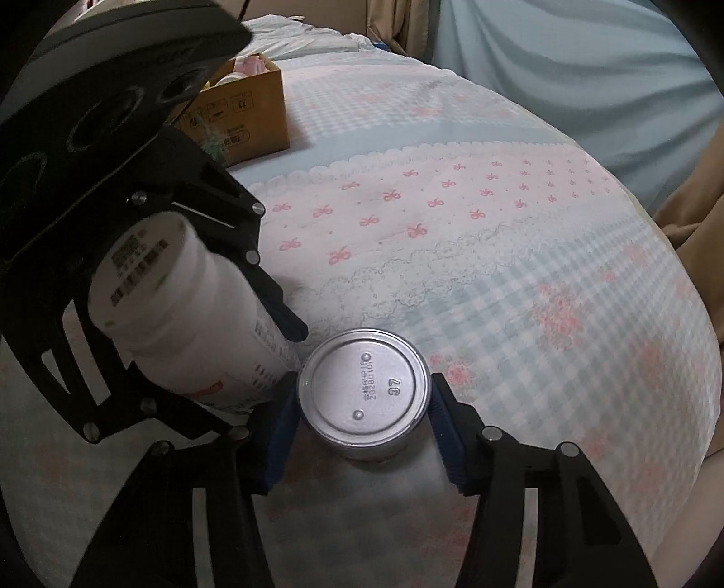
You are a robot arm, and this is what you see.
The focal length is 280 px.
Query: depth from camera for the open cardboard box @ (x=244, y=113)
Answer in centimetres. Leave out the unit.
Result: 20.7
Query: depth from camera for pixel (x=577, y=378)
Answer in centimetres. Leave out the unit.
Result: 13.2
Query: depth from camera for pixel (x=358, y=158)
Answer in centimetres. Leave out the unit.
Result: 23.5
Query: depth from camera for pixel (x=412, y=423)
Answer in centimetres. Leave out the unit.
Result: 9.6
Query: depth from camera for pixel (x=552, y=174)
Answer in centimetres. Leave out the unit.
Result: 25.4
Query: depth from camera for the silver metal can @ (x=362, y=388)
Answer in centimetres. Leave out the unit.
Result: 10.4
